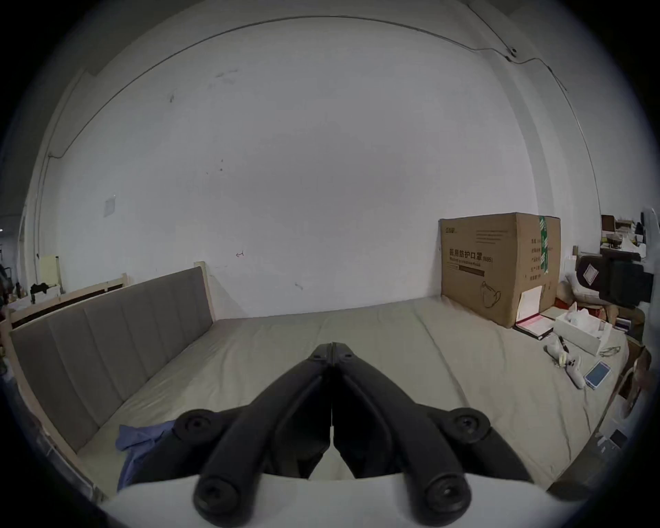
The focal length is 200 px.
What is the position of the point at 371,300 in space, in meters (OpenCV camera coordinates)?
(0.250, 0.216, 1.166)

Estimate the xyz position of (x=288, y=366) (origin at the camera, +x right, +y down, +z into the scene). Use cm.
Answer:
(-14.8, 35.5, 61.7)

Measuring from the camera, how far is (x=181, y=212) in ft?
3.349

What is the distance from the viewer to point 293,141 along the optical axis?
1.013 meters

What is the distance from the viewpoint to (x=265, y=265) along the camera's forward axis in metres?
1.104

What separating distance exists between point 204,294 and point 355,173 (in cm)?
115.6

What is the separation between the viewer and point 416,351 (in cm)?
61.7

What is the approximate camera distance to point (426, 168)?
3.531 ft

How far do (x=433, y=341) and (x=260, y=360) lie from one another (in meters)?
0.665

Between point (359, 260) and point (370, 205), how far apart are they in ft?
1.083

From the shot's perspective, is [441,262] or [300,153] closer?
[300,153]

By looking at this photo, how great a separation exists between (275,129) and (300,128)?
0.523ft

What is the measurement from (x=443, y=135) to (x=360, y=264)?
111.7 centimetres

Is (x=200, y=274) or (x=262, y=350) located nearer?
(x=262, y=350)

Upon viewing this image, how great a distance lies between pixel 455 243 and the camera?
3.276ft

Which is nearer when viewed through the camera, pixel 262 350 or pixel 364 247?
pixel 262 350

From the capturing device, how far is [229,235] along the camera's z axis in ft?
3.500

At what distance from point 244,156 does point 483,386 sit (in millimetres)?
1525

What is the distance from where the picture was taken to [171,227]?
3.369 feet

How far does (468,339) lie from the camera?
0.610 meters

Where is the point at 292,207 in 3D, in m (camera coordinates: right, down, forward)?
(-0.215, -0.330, 1.071)
